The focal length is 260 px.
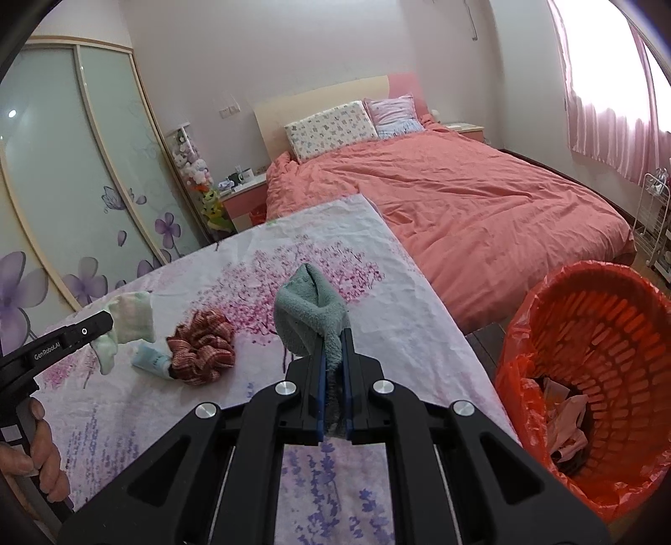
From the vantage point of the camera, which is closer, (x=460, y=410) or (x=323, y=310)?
(x=460, y=410)

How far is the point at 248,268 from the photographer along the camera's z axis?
1.129ft

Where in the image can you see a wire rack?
(654,222)

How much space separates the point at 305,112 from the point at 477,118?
6.007ft

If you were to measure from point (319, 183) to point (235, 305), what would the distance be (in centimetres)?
117.9

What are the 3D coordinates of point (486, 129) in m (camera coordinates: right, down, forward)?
(1.681, -1.602, 2.183)

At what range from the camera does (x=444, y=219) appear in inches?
30.57

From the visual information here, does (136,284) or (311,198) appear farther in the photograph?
(311,198)

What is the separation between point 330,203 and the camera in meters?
0.437

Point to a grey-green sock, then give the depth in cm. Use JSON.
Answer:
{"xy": [308, 315], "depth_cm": 11.6}

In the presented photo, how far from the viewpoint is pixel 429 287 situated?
230mm

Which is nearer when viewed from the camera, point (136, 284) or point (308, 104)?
point (136, 284)

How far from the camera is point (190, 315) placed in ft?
0.972

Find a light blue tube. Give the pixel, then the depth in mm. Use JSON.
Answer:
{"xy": [151, 362], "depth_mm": 217}

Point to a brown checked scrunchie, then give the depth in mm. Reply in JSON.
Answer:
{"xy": [201, 348], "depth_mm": 197}

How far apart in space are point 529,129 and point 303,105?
2.283m

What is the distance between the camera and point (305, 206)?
1146 millimetres

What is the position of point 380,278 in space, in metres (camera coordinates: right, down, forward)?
(0.046, 0.005, 0.258)

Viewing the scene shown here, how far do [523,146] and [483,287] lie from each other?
2.664 m

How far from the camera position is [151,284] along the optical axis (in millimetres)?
406

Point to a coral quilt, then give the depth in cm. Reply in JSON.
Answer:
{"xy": [461, 201], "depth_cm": 84.1}

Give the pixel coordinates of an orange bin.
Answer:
(596, 369)

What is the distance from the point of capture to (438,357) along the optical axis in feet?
0.565
